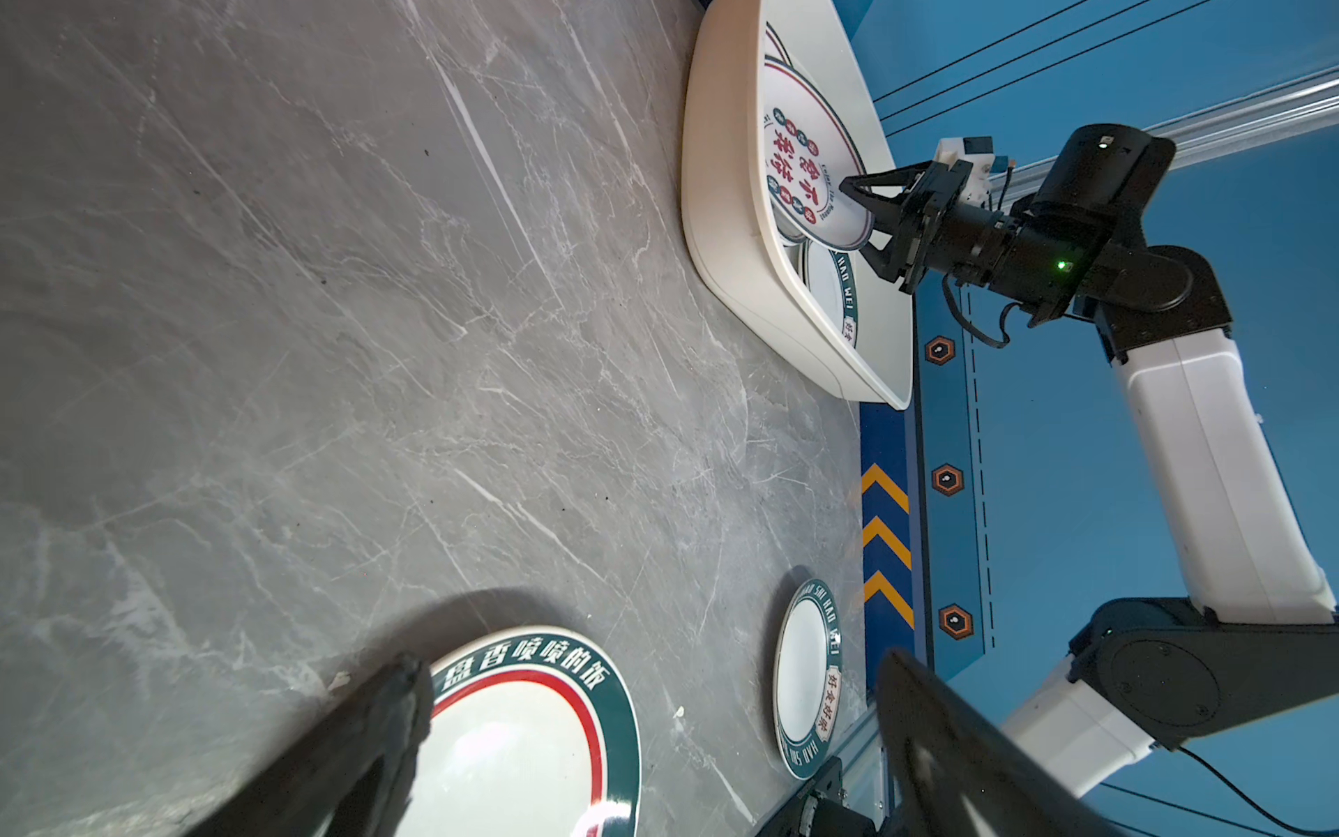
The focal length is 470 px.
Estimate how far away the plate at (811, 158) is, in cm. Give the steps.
Physical span ≈ 19.2 cm
Edges: (797, 70), (828, 247)
Apparent span = √((828 − 797)² + (247 − 70)²) = 180 px
Depth = focal length × physical span / apparent span = 470 × 19.2 / 180 = 50.1 cm
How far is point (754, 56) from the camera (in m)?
0.326
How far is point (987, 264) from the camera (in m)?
0.401
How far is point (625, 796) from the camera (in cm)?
28.1
